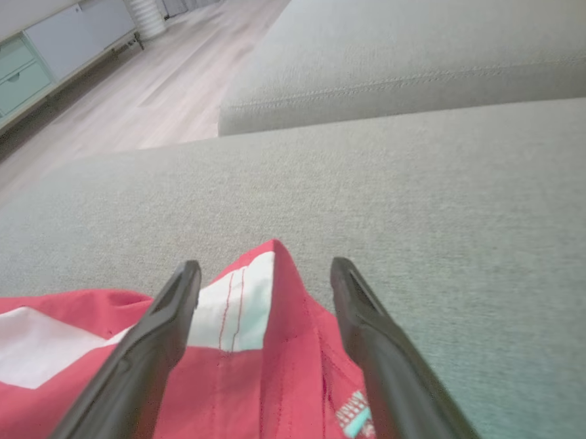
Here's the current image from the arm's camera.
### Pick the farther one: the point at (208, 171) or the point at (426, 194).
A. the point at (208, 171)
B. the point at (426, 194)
A. the point at (208, 171)

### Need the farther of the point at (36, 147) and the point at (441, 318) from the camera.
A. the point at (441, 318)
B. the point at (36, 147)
B. the point at (36, 147)

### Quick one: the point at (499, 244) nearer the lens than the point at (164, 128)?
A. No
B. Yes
B. Yes

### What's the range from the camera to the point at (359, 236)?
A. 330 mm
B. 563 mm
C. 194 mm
C. 194 mm

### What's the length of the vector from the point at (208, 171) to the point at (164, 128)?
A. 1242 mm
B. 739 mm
A. 1242 mm

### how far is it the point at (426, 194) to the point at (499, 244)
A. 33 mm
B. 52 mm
B. 52 mm

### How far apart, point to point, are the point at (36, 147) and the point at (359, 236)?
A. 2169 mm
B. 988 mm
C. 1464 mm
A. 2169 mm

